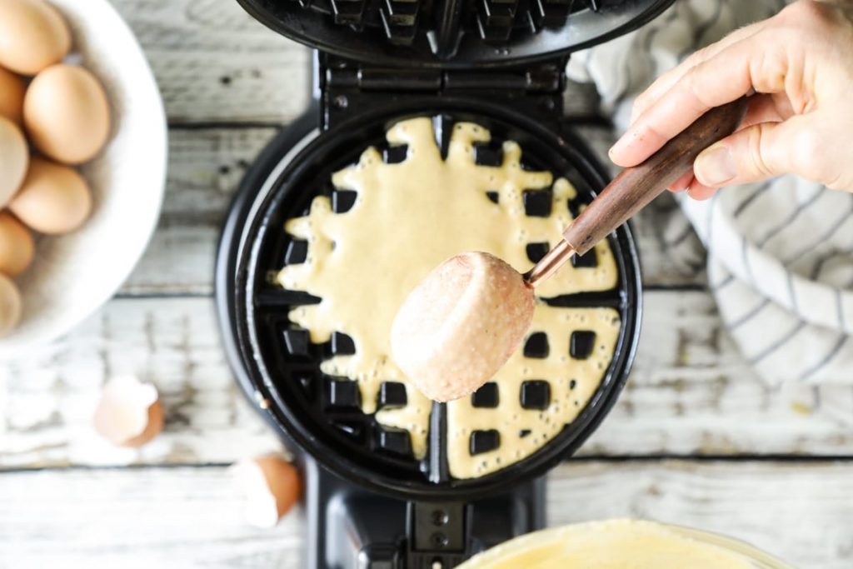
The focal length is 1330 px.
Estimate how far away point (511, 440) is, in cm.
68.2
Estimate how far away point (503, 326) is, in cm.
58.9
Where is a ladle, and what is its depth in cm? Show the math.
Pixel: (503, 298)
Opposite edges: (403, 370), (746, 99)
Apparent size = sqrt((746 - 403)**2 + (370 - 99)**2) = 437 px
True size ~ 19.3 cm
Depth = focal length * true size / apparent size = 1330 * 19.3 / 437 = 58.7 cm
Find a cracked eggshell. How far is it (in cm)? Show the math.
Pixel: (266, 488)
Opposite edges: (262, 456), (270, 527)
Apparent size = sqrt((270 - 262)**2 + (527 - 456)**2) = 71 px
True size ~ 4.1 cm
Depth = focal length * true size / apparent size = 1330 * 4.1 / 71 = 76.8 cm
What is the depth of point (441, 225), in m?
0.674
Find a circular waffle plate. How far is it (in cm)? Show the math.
Pixel: (298, 358)
Opposite edges: (220, 307), (640, 300)
Apparent size = sqrt((640 - 220)**2 + (307 - 300)**2) = 420 px
True size ~ 21.5 cm
Depth = focal length * true size / apparent size = 1330 * 21.5 / 420 = 68.1 cm
